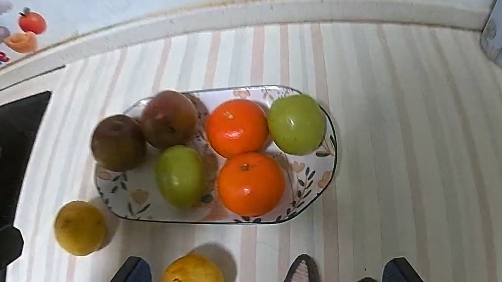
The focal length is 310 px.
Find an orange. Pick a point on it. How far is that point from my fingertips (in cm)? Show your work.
Where the fingertips would meet: pixel (267, 261), depth ≈ 12.9 cm
Orange: pixel (238, 124), depth ≈ 30.3 cm
Ahead = object depth - fingertip depth = 30.3 - 12.9 = 17.4 cm
Right of the fingertips ≈ -2.8 cm
Down from the fingertips ≈ -8.6 cm
Straight-line distance = sqrt(ahead^2 + right^2 + down^2) = sqrt(17.4^2 + (-2.8)^2 + (-8.6)^2) = 19.6 cm
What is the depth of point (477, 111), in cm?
33.3
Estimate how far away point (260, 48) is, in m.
0.411
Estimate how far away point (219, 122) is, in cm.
30.8
